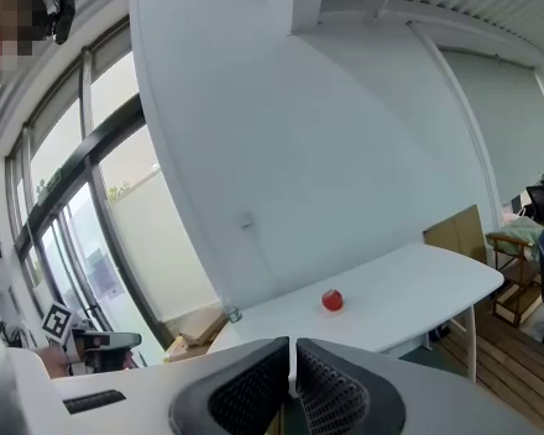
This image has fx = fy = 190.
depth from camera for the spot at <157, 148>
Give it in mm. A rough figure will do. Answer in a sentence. Relative to the camera, the spot at <157, 148> sits at a depth of 1138mm.
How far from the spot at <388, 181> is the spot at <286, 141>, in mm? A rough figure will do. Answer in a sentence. Between the spot at <286, 141> and the spot at <388, 181>, the distance is 674mm.
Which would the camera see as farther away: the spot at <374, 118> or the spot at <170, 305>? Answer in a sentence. In terms of distance to the camera, between the spot at <374, 118> and the spot at <170, 305> the larger belongs to the spot at <170, 305>.
